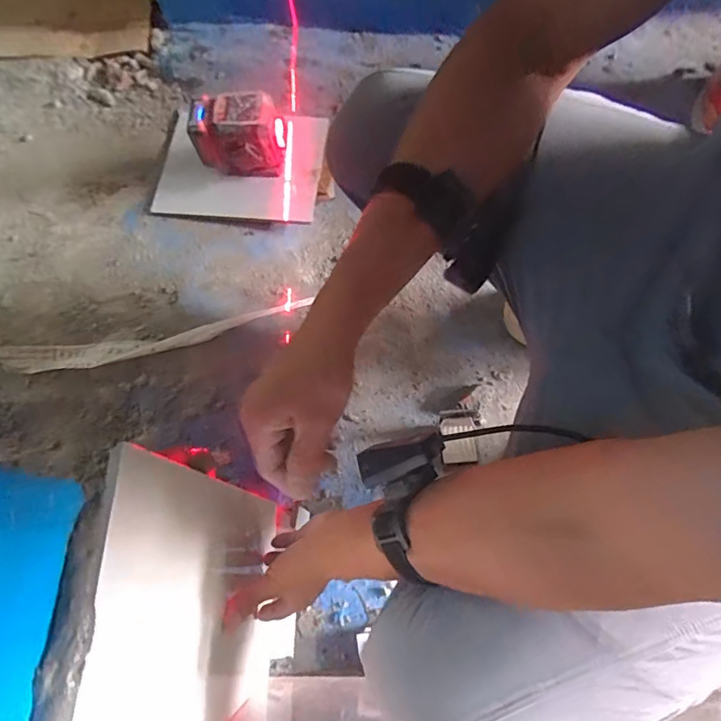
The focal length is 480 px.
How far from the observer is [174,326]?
2.411ft

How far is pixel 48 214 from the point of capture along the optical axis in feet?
2.672

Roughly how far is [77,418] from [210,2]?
93.4cm

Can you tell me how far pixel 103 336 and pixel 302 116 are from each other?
511mm

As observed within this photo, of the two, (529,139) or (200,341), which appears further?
(200,341)

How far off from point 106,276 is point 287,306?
0.296 meters

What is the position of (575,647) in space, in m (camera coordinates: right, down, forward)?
(0.136, 0.181, 0.303)

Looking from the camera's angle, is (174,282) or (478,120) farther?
(174,282)

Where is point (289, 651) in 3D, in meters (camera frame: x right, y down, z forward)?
(-0.092, 0.379, 0.623)

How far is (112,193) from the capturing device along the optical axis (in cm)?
83.6

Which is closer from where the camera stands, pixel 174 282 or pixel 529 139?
pixel 529 139

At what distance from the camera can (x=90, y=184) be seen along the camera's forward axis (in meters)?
0.835

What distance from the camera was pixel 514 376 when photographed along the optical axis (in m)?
0.764

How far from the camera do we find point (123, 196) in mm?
833

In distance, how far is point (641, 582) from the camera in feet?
0.776

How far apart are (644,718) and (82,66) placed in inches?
47.50

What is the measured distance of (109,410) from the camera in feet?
2.280

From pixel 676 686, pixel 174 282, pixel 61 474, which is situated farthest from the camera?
pixel 174 282

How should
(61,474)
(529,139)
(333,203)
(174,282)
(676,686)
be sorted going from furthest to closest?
1. (333,203)
2. (174,282)
3. (61,474)
4. (529,139)
5. (676,686)

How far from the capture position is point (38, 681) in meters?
0.225

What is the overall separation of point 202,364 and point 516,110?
1.782 feet

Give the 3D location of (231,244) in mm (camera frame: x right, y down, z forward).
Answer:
(-218, -196, 809)

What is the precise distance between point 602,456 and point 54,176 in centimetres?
97.3
